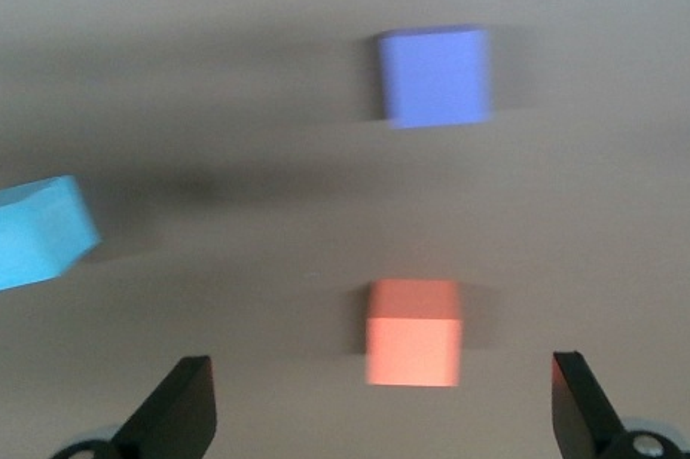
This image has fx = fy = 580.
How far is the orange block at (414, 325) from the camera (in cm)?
45.3
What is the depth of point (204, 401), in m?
0.14
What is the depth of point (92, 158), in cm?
45.3
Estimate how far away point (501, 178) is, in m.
0.46
